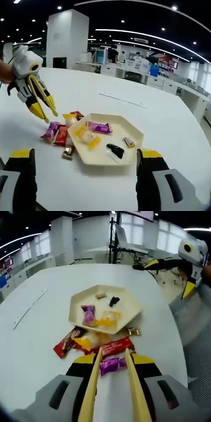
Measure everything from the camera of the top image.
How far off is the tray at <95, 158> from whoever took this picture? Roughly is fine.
The tray at <95, 158> lies at roughly 22 centimetres from the camera.
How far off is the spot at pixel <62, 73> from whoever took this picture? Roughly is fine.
The spot at pixel <62, 73> lies at roughly 106 centimetres from the camera.
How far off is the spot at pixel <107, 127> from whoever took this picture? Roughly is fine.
The spot at pixel <107, 127> lies at roughly 32 centimetres from the camera.
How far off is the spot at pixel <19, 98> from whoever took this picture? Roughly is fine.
The spot at pixel <19, 98> lies at roughly 19 centimetres from the camera.
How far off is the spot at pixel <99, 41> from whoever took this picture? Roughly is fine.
The spot at pixel <99, 41> lies at roughly 544 centimetres from the camera.
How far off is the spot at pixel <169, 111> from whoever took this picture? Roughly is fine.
The spot at pixel <169, 111> lies at roughly 56 centimetres from the camera.
